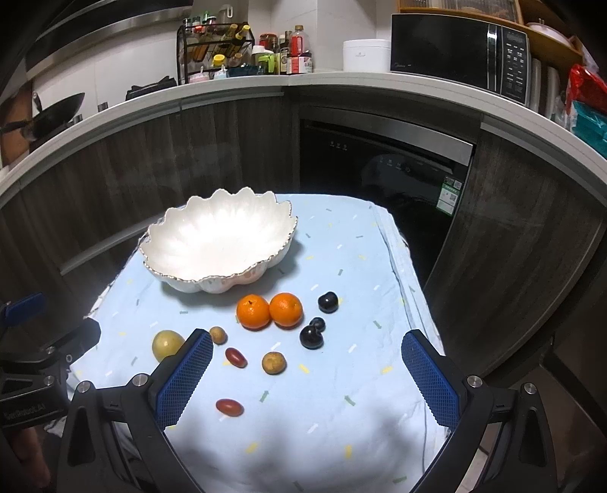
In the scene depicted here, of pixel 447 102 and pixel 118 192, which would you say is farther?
pixel 118 192

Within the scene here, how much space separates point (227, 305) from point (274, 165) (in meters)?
0.644

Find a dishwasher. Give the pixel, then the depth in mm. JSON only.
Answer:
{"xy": [383, 162], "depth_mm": 537}

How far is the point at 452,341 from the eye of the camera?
55.5 cm

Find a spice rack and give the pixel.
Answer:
[216,52]

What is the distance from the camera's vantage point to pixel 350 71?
68.0 centimetres

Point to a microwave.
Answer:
[459,57]

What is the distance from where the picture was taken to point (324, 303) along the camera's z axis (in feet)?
1.025

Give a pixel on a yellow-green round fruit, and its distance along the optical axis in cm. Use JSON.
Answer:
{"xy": [166, 344], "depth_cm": 22.9}

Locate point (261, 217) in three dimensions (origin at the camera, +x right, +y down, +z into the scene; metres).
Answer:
(-0.091, -0.090, 0.468)

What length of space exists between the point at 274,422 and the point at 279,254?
8.93 inches

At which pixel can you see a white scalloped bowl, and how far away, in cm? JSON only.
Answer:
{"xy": [280, 212], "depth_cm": 43.9}

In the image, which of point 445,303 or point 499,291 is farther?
point 445,303

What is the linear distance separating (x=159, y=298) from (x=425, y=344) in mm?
384

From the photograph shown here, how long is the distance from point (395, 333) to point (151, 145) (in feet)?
2.442

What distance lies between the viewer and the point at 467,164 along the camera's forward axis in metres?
0.356

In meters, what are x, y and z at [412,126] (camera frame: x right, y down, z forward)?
(0.237, -0.300, 0.418)

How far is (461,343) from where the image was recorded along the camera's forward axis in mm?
525

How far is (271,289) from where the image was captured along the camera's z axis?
1.167ft

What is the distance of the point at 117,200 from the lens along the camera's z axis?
1.701ft

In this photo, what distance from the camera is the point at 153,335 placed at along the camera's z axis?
0.278 m

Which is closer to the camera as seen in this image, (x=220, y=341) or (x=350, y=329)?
(x=220, y=341)
